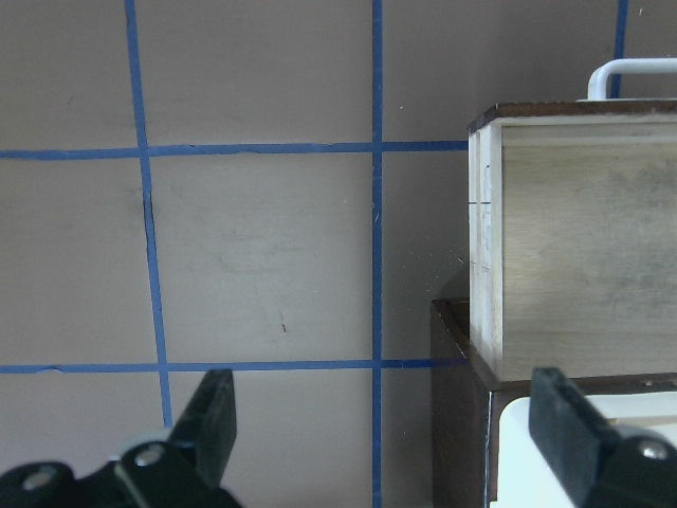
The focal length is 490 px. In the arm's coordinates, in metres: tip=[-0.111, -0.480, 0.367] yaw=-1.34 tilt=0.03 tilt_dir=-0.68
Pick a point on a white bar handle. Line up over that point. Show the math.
White bar handle: at (626, 66)
Where the gripper would land: (358, 224)
Offset right in the image ≈ 0.192 m
Offset up in the image ≈ 0.132 m
Image right, in the arm's axes = (cos(yaw), sin(yaw)) = (cos(-1.34), sin(-1.34)) = (0.229, -0.973)
Image up, in the arm's axes = (-sin(yaw), cos(yaw)) = (0.973, 0.229)
Move = offset right × image right + offset up × image up = 0.192 × (0.229, -0.973) + 0.132 × (0.973, 0.229) = (0.172, -0.157) m
Goal = tip + move = (-0.111, -0.480) + (0.172, -0.157) = (0.061, -0.637) m
Length of the move = √(0.172² + (-0.157)²) = 0.233 m
Lined up before the move (within 0.02 m)? 0.233 ≥ 0.02, so no
